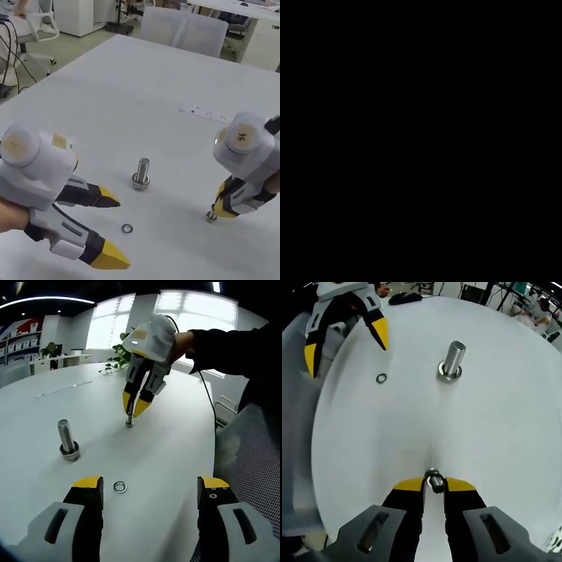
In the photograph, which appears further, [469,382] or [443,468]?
[469,382]

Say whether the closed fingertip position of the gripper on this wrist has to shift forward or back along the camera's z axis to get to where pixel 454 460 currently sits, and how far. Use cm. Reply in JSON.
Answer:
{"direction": "forward", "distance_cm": 2.7}

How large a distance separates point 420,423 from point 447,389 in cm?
6.4

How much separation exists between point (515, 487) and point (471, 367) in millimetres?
220

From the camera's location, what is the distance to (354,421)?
0.161 meters

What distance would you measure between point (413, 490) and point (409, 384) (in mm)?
142

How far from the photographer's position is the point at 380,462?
0.149m

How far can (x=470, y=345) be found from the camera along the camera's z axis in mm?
201

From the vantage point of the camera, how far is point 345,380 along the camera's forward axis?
0.583 feet

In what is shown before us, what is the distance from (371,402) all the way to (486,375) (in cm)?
19.2

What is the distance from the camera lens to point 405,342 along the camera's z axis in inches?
7.79

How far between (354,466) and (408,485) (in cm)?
10.2

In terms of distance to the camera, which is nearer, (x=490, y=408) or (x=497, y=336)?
(x=490, y=408)

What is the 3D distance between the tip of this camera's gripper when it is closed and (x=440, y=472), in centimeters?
2.7

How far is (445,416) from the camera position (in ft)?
0.539

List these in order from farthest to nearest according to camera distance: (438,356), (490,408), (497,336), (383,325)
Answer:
1. (497,336)
2. (438,356)
3. (490,408)
4. (383,325)

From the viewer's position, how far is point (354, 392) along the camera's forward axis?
0.564ft

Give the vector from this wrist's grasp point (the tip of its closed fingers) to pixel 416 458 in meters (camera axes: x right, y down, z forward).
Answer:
(-0.018, -0.019, 0.027)

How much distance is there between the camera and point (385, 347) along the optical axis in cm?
13.8

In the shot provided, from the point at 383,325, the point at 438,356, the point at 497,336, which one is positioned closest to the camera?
the point at 383,325

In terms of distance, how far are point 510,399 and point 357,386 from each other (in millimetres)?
260

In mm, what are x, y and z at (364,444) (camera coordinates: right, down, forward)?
(-79, 31, 154)

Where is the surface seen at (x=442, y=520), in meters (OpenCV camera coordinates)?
(0.026, 0.136, 0.130)

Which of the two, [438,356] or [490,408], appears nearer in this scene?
[490,408]

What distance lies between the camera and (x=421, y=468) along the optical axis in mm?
148

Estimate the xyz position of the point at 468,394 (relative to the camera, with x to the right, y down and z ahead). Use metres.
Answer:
(0.069, -0.041, 0.173)

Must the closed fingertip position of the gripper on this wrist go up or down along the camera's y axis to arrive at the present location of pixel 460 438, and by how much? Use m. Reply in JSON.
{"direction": "up", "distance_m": 0.042}
